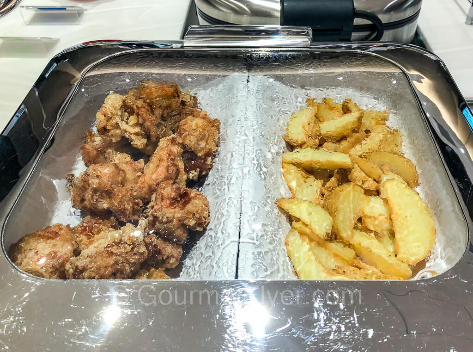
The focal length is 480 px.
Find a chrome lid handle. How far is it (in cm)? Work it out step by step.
Location: (247, 36)
Endpoints: (184, 36), (312, 36)
Size in the image = 312 − 184 = 128 px
Real size ≈ 13.8 cm
Depth = focal length × real size / size in the image = 480 × 13.8 / 128 = 51.8 cm
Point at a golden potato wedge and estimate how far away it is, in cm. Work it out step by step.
Location: (409, 221)
Endpoints: (397, 180), (421, 259)
Size in the image = √((421 − 397)² + (259 − 180)²) = 83 px
Real size ≈ 6.9 cm
Depth = focal length × real size / size in the image = 480 × 6.9 / 83 = 39.9 cm
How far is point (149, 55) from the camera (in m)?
0.53
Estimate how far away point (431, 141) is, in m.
0.45
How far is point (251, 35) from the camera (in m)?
0.52
